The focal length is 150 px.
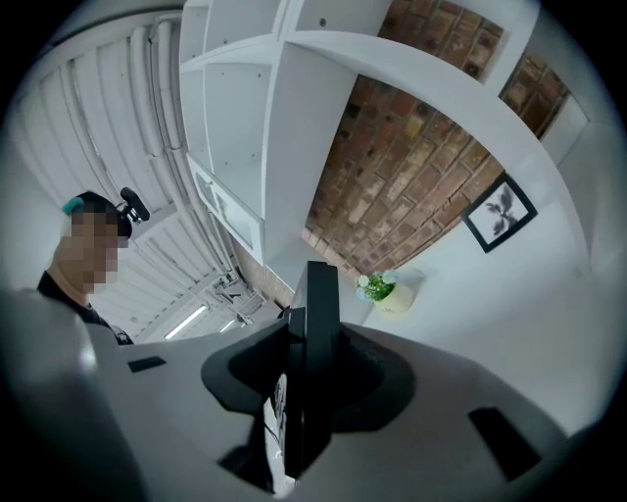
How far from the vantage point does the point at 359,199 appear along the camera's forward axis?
0.454 metres

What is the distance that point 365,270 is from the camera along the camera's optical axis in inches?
24.30

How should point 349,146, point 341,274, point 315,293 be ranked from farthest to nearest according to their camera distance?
point 341,274
point 349,146
point 315,293

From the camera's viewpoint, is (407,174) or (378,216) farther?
(378,216)

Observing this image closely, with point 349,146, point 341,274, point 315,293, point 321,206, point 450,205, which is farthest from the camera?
point 341,274

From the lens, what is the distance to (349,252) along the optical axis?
62.9cm

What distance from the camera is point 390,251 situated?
0.492m

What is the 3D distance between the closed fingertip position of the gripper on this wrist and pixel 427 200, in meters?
0.411

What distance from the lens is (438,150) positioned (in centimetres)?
23.8

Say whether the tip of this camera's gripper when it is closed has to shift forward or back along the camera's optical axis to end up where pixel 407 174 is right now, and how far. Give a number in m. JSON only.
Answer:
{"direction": "forward", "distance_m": 0.212}

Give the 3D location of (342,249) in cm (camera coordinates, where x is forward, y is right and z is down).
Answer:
(64.4, 12.5, 0.5)

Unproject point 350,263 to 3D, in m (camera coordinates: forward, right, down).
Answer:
(0.662, 0.165, 0.068)

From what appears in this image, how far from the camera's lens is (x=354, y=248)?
59.7 centimetres

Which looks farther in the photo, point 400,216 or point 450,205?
point 400,216

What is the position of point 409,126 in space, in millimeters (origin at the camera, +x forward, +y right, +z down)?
(247, 217, -277)

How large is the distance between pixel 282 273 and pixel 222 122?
0.671 m

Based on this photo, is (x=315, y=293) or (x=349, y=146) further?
(x=349, y=146)

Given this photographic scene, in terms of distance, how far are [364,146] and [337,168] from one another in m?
0.113

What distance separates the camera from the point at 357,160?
1.246 feet

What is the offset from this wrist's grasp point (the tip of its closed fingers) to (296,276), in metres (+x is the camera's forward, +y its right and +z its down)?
(0.561, -0.073, 0.078)

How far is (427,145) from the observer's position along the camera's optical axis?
24.7 cm

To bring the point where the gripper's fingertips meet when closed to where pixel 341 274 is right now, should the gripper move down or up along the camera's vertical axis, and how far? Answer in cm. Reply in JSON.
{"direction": "down", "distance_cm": 7.6}

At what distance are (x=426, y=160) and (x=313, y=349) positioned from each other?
0.422 meters

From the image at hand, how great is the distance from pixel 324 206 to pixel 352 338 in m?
0.534

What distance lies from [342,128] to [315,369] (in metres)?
0.501

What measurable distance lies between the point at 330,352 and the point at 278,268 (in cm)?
62.4

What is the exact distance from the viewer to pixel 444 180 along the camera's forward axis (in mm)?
267
